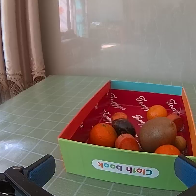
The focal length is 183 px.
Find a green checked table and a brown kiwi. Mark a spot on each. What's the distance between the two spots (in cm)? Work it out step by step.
Green checked table: pixel (18, 119), depth ≈ 37.0 cm
Brown kiwi: pixel (157, 136), depth ≈ 24.2 cm
Offset across the image ≈ 27.7 cm
Depth offset = 37.0 − 24.2 = 12.8 cm
Distance = √(offset across the image² + depth offset²) = √(27.7² + 12.8²) = 30.5 cm
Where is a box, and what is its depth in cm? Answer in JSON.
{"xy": [125, 169], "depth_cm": 20.2}
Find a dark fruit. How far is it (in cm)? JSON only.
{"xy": [123, 127], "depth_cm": 27.6}
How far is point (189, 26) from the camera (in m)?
0.527
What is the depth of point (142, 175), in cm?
20.0
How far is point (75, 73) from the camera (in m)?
0.718
